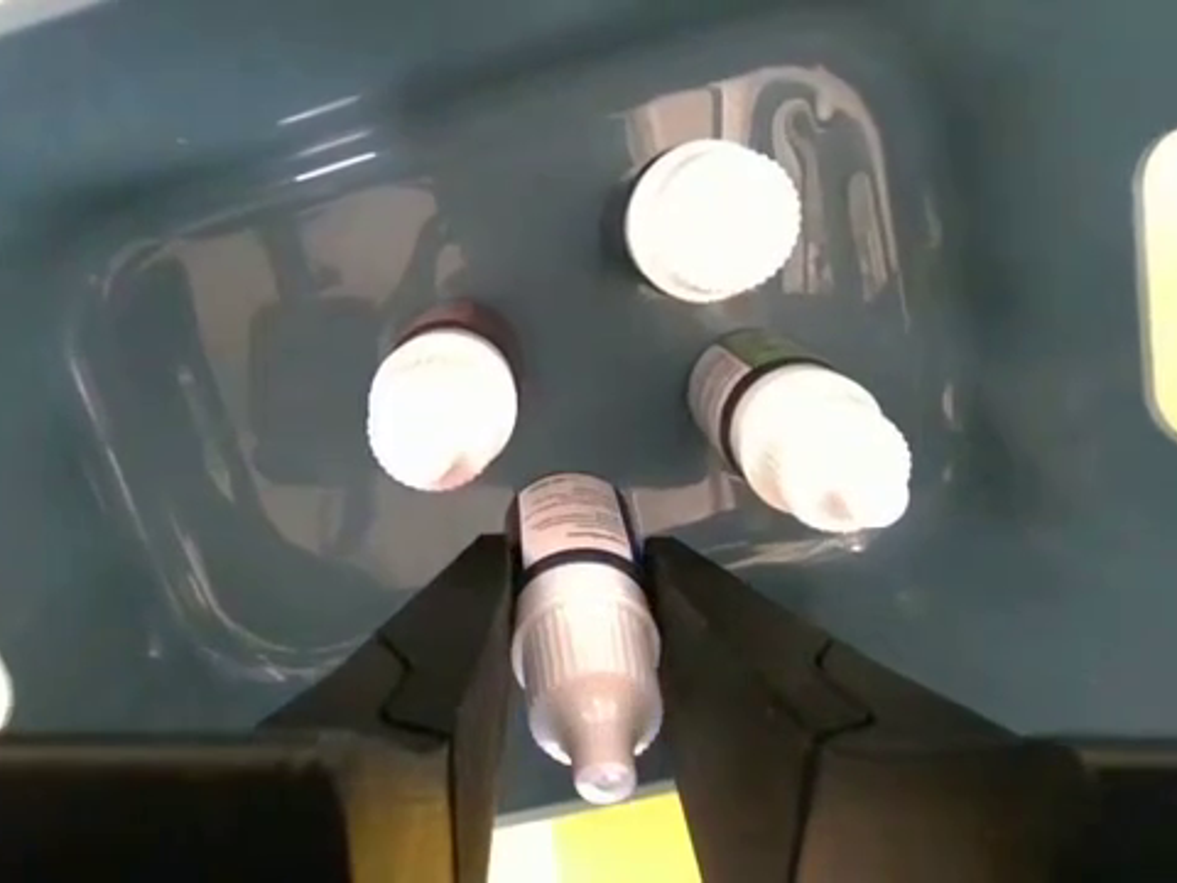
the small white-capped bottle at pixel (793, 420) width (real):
1.7 cm
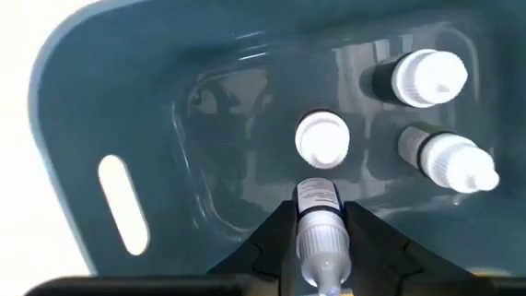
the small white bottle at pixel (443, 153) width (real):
1.7 cm
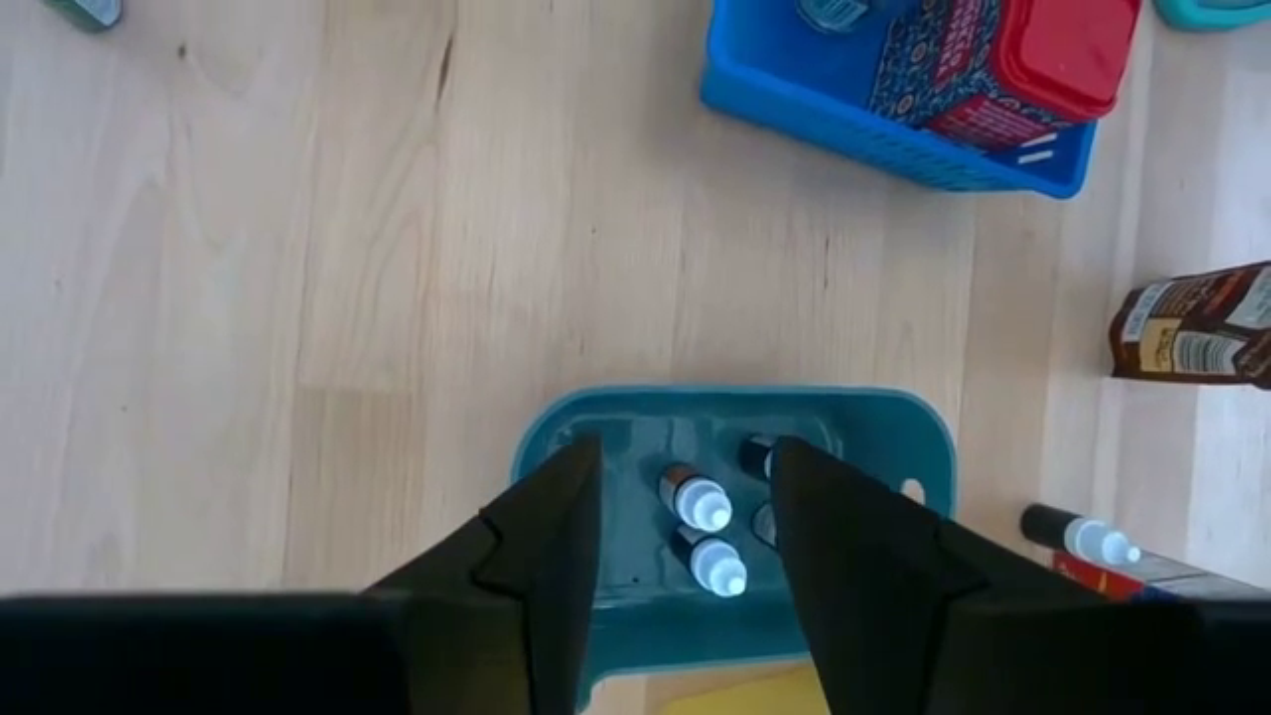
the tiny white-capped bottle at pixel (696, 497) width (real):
1.7 cm
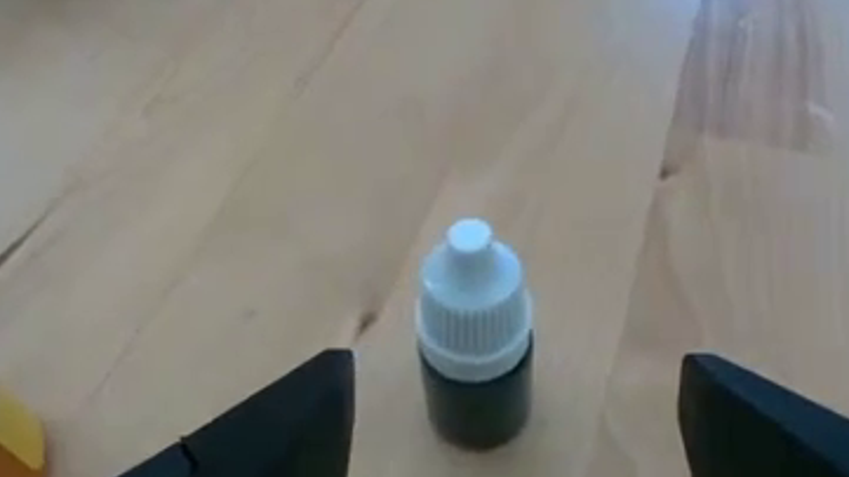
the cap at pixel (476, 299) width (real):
1.6 cm
